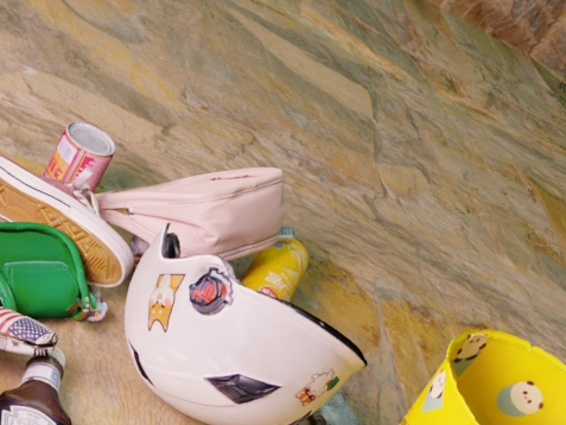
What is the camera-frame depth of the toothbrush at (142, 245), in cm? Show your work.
Edges: (132, 251), (297, 238)
Actual size parallel to the image plane ~ 21.1 cm
Size in pixels = sqrt((297 - 132)**2 + (251 - 238)**2) = 166 px
Focal length ~ 1090 px
Depth = focal length * actual size / size in pixels = 1090 * 21.1 / 166 = 138.5 cm
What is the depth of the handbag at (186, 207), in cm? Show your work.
Edges: (99, 214), (283, 187)
Actual size parallel to the image plane ~ 22.8 cm
Size in pixels = sqrt((283 - 99)**2 + (214 - 187)**2) = 186 px
Depth = focal length * actual size / size in pixels = 1090 * 22.8 / 186 = 133.6 cm
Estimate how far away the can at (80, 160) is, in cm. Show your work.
Edges: (93, 125), (65, 184)
Actual size parallel to the image plane ~ 8.1 cm
Size in pixels = sqrt((93 - 65)**2 + (184 - 125)**2) = 65 px
Depth = focal length * actual size / size in pixels = 1090 * 8.1 / 65 = 135.8 cm
